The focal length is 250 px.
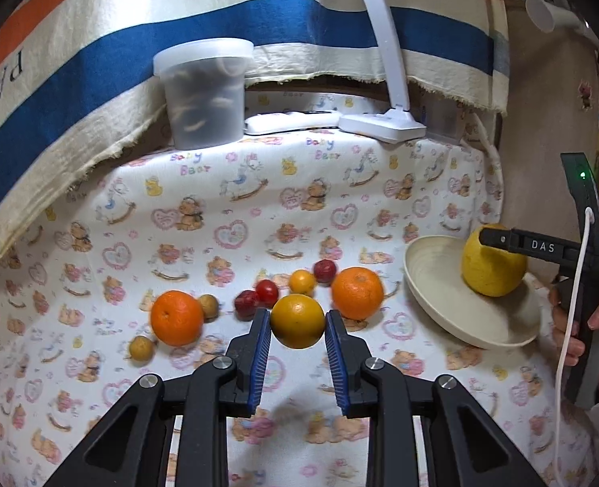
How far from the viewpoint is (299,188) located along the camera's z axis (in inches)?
9.98

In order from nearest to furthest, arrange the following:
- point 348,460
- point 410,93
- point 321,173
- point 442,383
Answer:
1. point 442,383
2. point 348,460
3. point 321,173
4. point 410,93

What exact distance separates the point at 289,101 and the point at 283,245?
0.206 metres

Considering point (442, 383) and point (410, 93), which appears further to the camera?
point (410, 93)

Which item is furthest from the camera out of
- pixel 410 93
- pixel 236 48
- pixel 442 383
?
pixel 410 93

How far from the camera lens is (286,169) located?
0.237m

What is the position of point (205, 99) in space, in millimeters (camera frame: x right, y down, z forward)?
(-86, -134, 189)

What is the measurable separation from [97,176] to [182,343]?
0.177 metres

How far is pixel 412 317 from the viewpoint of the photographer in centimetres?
22.1

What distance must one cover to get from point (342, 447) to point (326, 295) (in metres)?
0.154

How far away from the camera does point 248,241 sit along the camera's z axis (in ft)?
0.863

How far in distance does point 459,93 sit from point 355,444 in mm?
387

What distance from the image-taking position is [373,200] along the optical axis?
29.5 cm

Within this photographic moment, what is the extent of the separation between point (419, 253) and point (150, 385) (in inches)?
12.28

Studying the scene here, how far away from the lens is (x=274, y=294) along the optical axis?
9.28 inches

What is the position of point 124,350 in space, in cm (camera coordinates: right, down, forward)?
(-16.7, 10.1, 17.6)

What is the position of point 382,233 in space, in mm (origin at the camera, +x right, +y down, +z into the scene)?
(113, -14, 324)

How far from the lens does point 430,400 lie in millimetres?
59

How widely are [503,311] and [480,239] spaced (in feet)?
0.316

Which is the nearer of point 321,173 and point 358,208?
point 321,173

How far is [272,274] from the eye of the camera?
0.275 meters

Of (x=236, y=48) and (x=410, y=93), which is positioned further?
(x=410, y=93)

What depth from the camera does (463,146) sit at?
32.6cm
